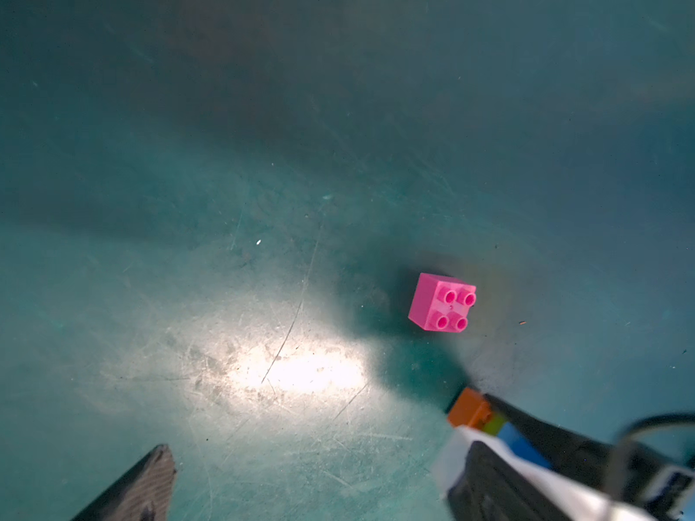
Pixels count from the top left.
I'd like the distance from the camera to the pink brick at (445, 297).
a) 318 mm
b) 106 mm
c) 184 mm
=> c
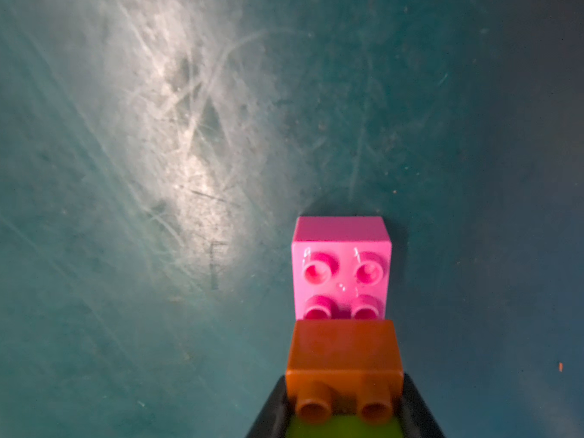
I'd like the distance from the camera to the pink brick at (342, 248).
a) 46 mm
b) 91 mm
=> b
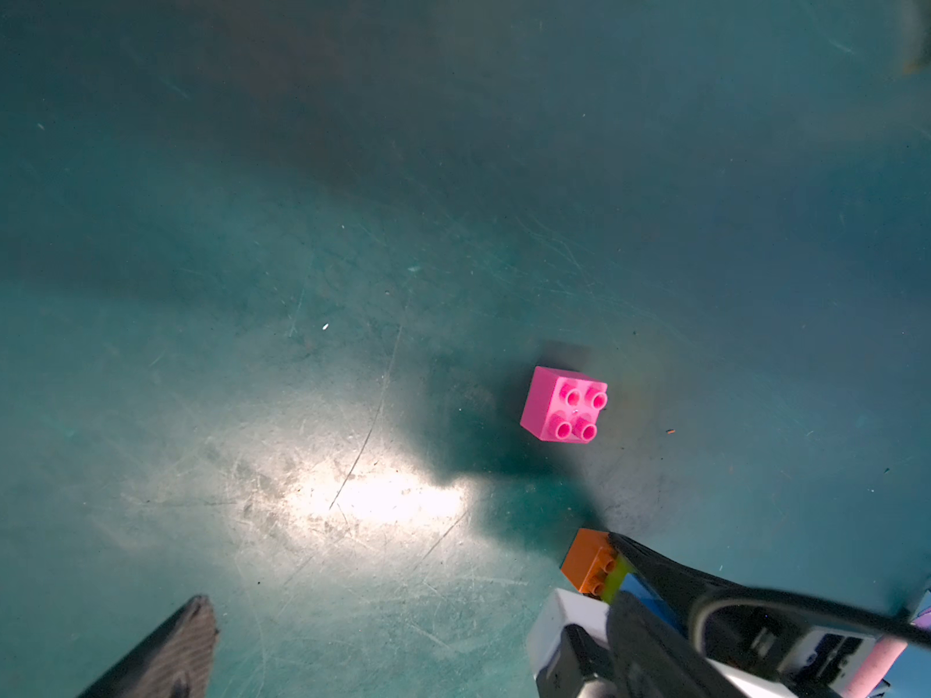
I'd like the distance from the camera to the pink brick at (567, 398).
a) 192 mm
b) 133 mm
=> a
